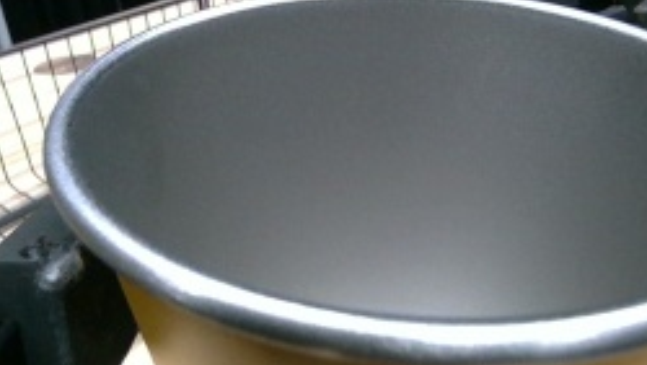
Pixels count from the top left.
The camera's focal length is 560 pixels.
pixel x=21, y=200 z distance from camera ... 12 in
sensor-to-pixel x=464, y=192 distance ... 4 in
camera range to pixel x=534, y=190 ... 3 in
distance from camera to pixel x=537, y=14 ... 3 in
pixel x=472, y=254 distance to camera ... 4 in
